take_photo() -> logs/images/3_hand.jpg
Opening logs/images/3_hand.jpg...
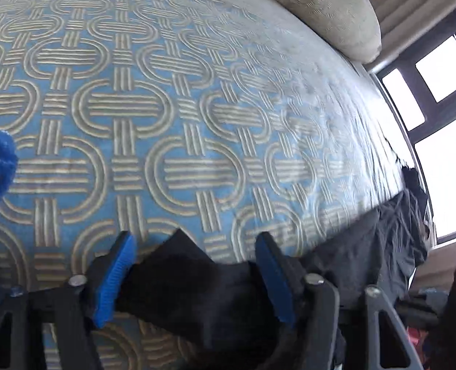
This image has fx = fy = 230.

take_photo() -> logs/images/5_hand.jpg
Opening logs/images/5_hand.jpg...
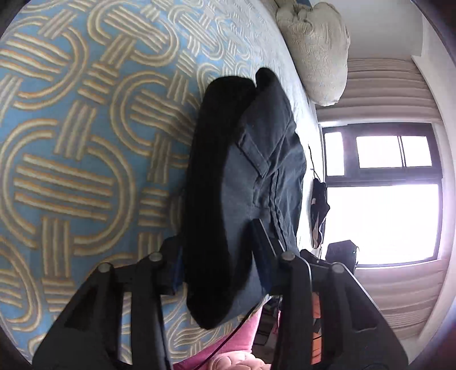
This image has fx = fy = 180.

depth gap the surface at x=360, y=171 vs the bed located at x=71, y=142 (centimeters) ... 137.1
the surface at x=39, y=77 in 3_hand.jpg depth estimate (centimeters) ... 12.4
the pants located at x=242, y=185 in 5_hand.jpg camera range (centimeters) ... 12.0
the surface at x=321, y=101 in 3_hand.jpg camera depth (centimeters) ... 37.5
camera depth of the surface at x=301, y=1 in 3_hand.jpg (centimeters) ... 56.8
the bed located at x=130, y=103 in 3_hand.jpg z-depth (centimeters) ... 16.6
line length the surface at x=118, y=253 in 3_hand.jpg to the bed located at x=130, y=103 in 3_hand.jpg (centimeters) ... 13.1
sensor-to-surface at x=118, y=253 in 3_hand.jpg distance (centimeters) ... 8.8
